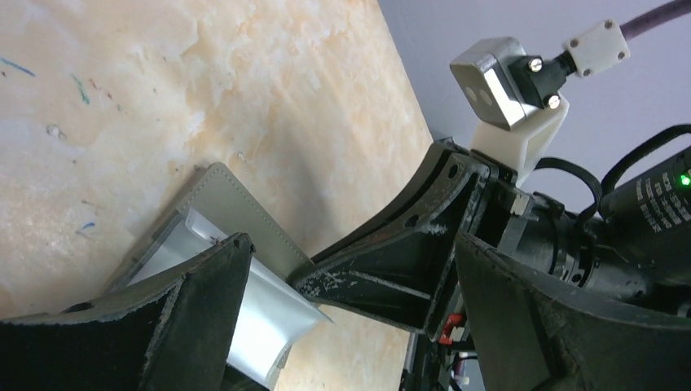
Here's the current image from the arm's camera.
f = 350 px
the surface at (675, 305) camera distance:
7 in.
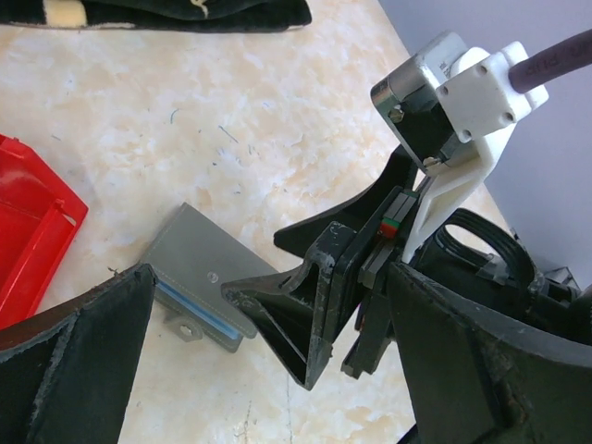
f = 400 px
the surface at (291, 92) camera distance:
18 in.
